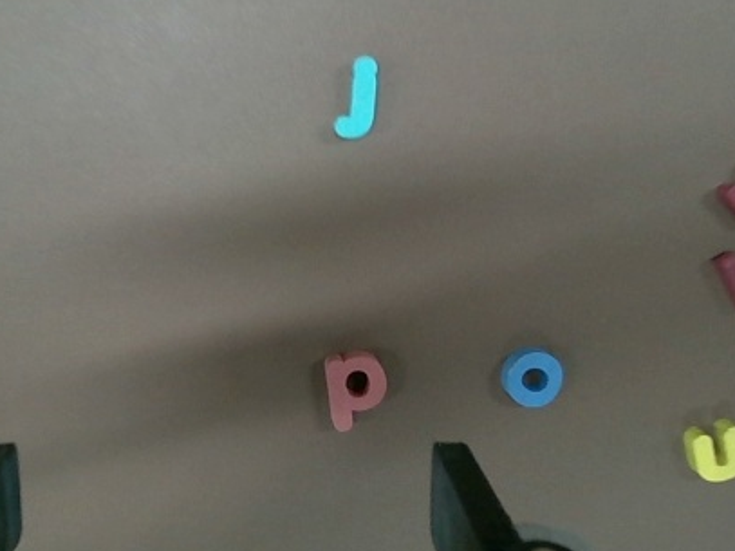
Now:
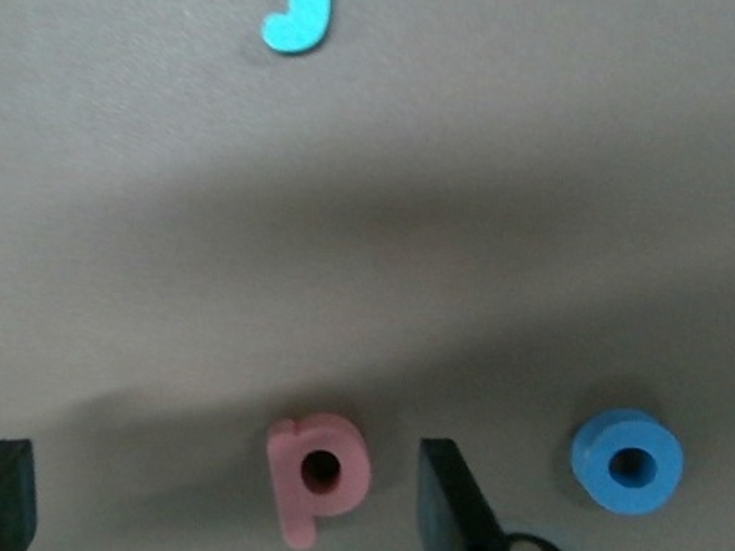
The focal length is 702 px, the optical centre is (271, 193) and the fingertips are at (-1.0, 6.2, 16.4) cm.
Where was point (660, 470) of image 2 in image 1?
[550, 381]
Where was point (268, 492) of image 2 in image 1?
[321, 394]
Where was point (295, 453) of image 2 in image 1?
[342, 372]
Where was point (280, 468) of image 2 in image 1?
[333, 382]
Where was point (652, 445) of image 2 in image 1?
[546, 366]
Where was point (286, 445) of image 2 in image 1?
[336, 367]
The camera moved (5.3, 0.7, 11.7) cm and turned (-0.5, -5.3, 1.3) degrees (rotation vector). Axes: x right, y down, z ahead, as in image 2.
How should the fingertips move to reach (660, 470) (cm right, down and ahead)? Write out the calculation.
Match in image 1: (550, 381)
Lens distortion: small
With the camera's turn undone = (550, 381) rotated by (0.5, 5.3, -1.3) degrees = (632, 375)
Disparity in y = 375 − 470 = -95 px
Pixels from centre = 375 − 193 = 182 px
Depth = (focal length × move down − pixels from centre × move ahead) / disparity = (702 × 0.7 − 182 × 11.7) / (-95) = (491.4 − 2129.4) / (-95) = -1638 / (-95) = 17.2 cm
Right of the camera = (x − centre x) × depth / focal length = (660 − 271) × 17.2 / 702 = 9.5 cm
Down from the camera = (y − centre y) × depth / focal length = (470 − 193) × 17.2 / 702 = 6.8 cm
From the fingertips = (right, down, depth) − fingertips = (9.5, 6.8, 17.2) − (-1.0, 6.2, 16.4) = (10.5, 0.6, 0.8) cm
Is that point where the fingertips would close? no
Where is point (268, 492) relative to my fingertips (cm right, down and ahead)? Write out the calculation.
Match in image 1: (321, 394)
Lens distortion: small
With the camera's turn undone = (321, 394) rotated by (0.5, 5.3, -1.3) degrees = (391, 388)
Disparity in x = 391 − 268 = 123 px
Pixels from centre = 391 − 271 = 120 px
Depth = (focal length × move right − pixels from centre × move ahead) / disparity = (702 × 5.3 − 120 × 11.7) / 123 = (3720.6 − 1404) / 123 = 2316.6 / 123 = 18.8 cm
Right of the camera = (x − centre x) × depth / focal length = (268 − 271) × 18.8 / 702 = -0.1 cm
Down from the camera = (y − centre y) × depth / focal length = (492 − 193) × 18.8 / 702 = 8.0 cm
From the fingertips = (right, down, depth) − fingertips = (-0.1, 8.0, 18.8) − (-1.0, 6.2, 16.4) = (0.9, 1.8, 2.4) cm
Is that point where the fingertips would close? no
